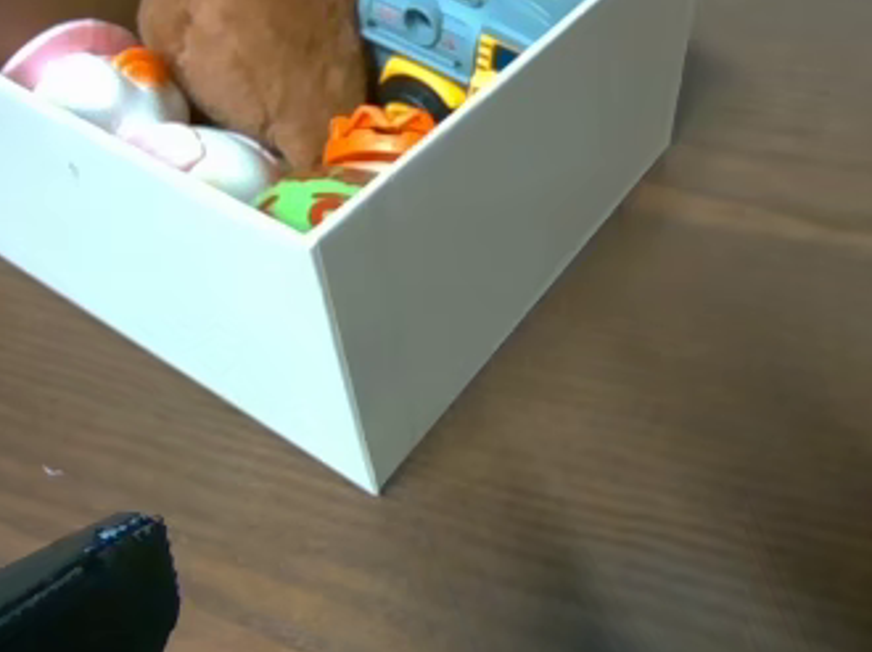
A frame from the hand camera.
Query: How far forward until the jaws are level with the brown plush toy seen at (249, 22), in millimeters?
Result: 211 mm
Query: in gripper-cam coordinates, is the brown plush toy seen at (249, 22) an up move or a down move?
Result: up
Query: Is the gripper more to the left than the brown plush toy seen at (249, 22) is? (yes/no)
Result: no
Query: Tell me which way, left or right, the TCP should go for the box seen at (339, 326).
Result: left
